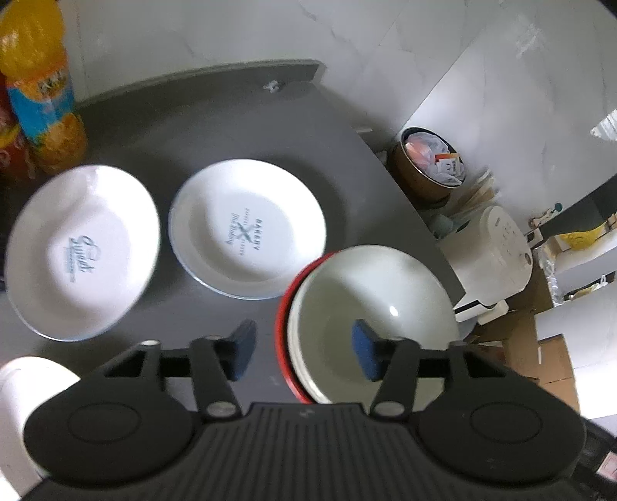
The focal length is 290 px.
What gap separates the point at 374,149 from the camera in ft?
3.35

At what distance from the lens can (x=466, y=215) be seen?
0.79 metres

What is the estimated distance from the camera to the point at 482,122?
2.311 ft

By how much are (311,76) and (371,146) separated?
1.788 ft

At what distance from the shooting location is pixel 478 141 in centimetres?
74.7

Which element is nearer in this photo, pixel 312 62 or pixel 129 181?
pixel 129 181

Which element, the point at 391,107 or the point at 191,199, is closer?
the point at 191,199

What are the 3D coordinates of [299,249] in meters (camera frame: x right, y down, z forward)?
(-0.006, -0.013, 0.334)

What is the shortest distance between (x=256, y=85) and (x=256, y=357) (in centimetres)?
44.1

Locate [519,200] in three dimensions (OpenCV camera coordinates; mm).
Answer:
(677, -187, 713)

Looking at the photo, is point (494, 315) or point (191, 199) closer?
point (191, 199)

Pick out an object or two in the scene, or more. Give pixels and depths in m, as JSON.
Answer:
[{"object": "bakery plate", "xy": [247, 227], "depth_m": 0.331}, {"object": "sweet plate", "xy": [83, 251], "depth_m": 0.257}, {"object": "red-rimmed bowl", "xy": [282, 328], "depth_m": 0.224}, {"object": "cream bowl", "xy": [370, 308], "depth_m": 0.283}]

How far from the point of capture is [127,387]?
0.06 meters

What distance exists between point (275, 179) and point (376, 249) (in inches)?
6.44

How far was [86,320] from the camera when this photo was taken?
227 mm

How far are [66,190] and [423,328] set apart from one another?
42.9cm

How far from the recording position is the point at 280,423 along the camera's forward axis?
5.5 centimetres

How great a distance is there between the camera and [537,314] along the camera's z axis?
786 mm
